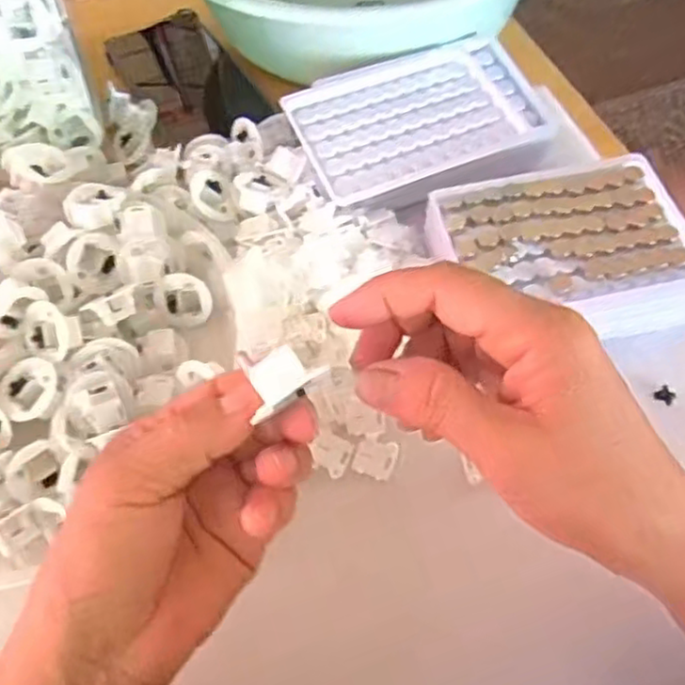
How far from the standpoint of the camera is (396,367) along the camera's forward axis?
0.763 feet

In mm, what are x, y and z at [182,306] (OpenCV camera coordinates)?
(-92, -21, 393)

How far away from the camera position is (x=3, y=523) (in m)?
0.31

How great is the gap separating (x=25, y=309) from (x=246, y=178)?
0.485 feet

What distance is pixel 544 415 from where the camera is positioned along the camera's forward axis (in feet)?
0.70

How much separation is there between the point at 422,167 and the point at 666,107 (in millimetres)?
1264

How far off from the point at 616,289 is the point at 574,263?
25 millimetres

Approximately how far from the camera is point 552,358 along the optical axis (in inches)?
8.24

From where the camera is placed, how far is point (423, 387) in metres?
0.23

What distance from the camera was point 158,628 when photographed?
0.23 meters

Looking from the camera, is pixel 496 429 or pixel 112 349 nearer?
pixel 496 429

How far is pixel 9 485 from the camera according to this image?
0.33 m

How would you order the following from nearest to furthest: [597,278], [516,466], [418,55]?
[516,466] < [597,278] < [418,55]

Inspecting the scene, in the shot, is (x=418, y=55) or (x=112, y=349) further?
(x=418, y=55)

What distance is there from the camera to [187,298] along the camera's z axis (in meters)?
0.39

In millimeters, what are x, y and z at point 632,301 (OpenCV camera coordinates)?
(151, -21, 356)

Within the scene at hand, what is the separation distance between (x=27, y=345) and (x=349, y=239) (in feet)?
0.60

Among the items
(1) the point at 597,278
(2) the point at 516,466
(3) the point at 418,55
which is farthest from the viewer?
(3) the point at 418,55

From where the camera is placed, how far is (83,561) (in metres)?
0.22

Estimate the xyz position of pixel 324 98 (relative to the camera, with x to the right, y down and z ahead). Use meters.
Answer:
(-0.012, -0.155, 0.434)

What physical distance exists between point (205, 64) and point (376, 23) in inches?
7.15

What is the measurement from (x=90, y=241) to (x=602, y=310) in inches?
10.92

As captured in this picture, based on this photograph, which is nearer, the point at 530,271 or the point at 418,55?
the point at 530,271
